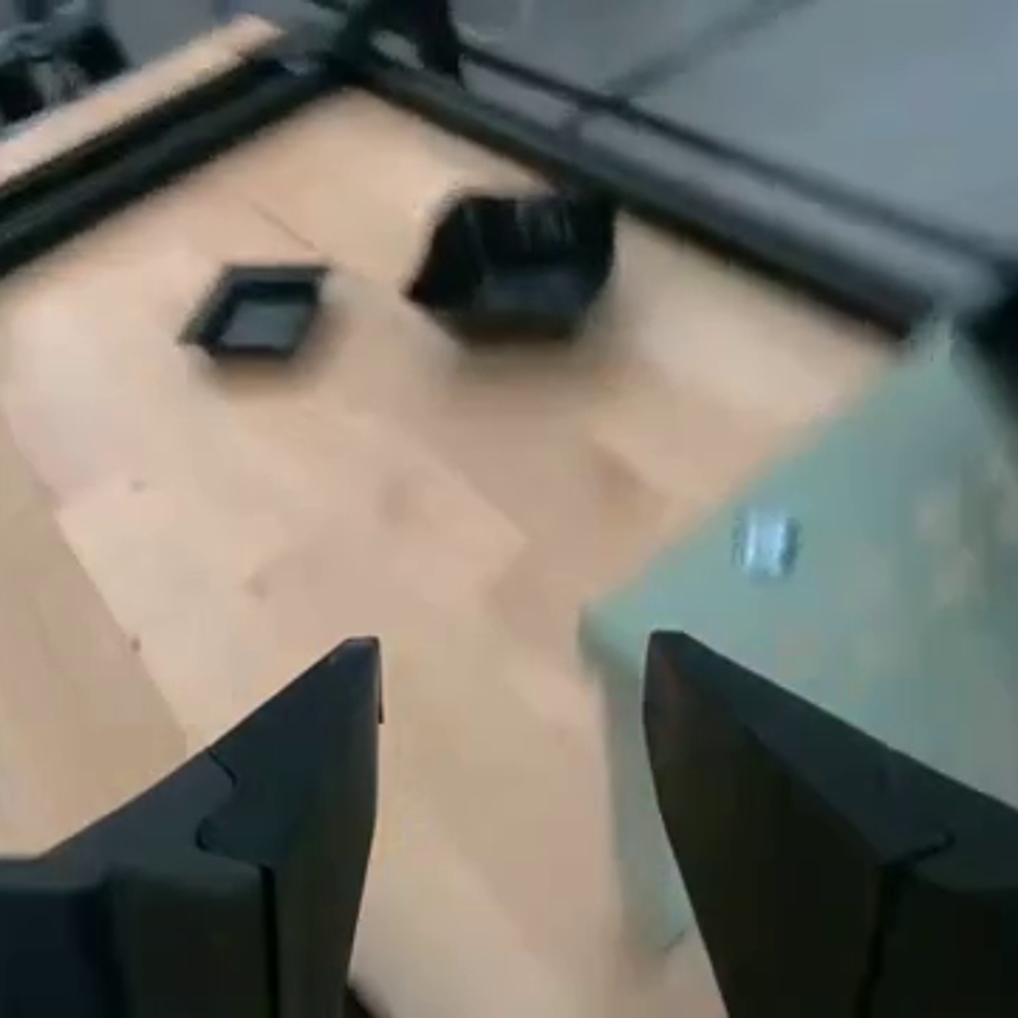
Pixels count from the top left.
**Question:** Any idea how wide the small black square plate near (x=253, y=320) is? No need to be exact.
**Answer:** Approx. 6 cm

